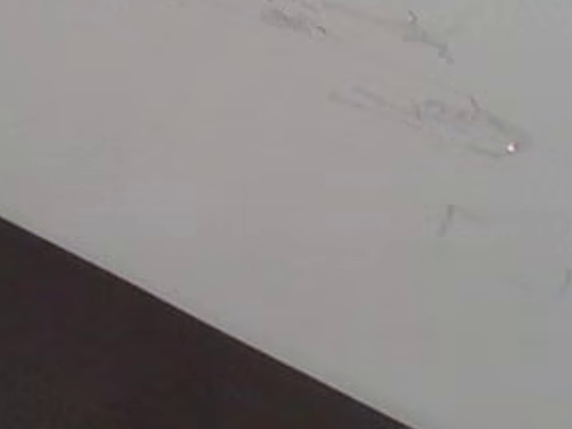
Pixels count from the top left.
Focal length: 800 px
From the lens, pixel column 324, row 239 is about 413 mm away.
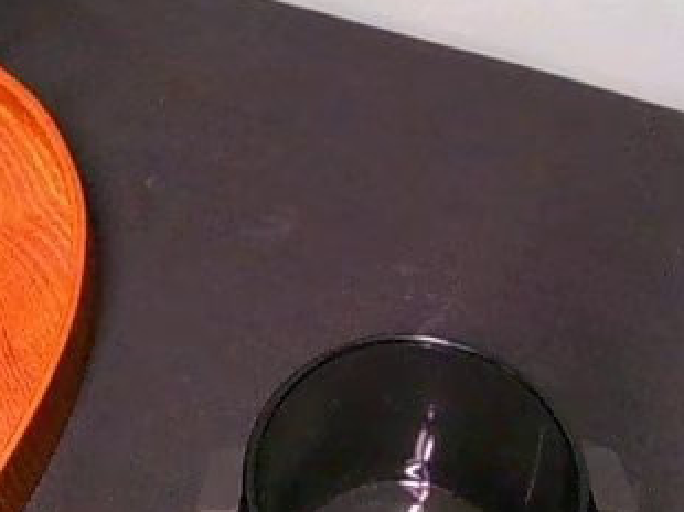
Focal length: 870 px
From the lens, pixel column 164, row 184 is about 320 mm away.
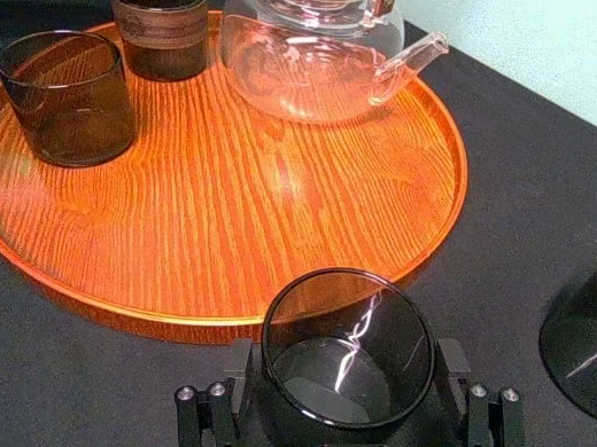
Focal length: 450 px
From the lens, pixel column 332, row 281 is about 189 mm away.
